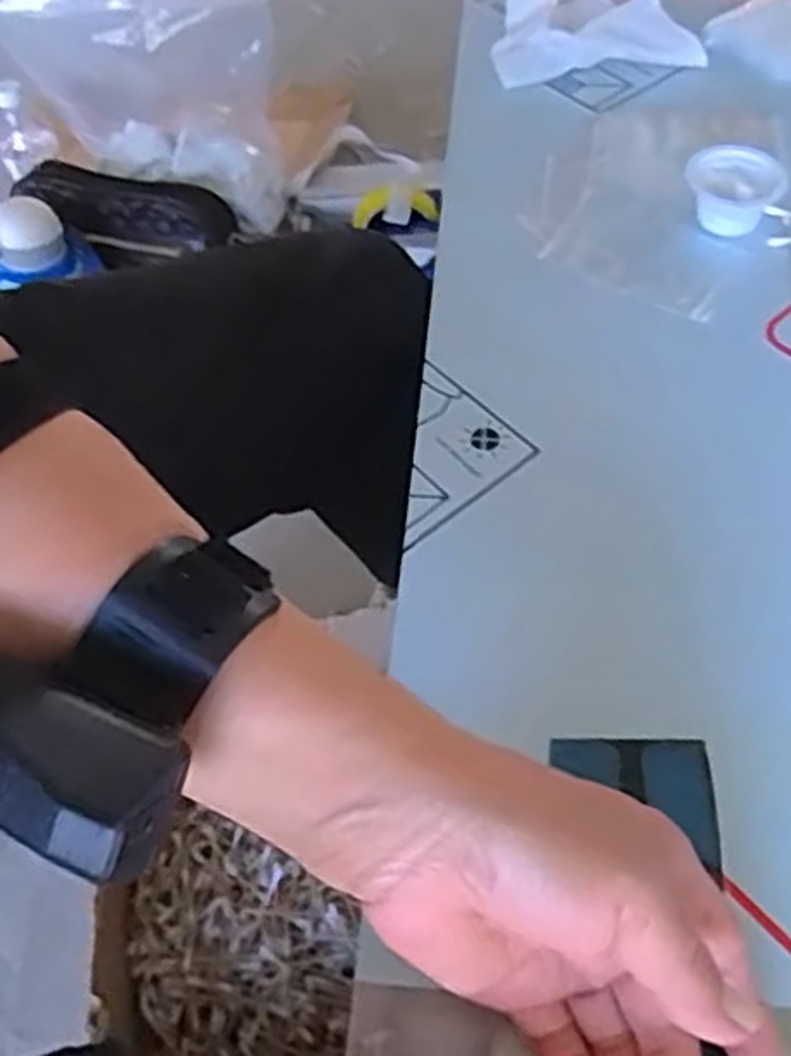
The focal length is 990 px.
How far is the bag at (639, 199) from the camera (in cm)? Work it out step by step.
Endpoints: (548, 158), (766, 240)
Actual span ≈ 13.6 cm
Span in the image = sqrt((766 - 548)^2 + (240 - 158)^2) = 233 px
Depth = focal length * actual span / span in the image = 990 * 13.6 / 233 = 57.8 cm
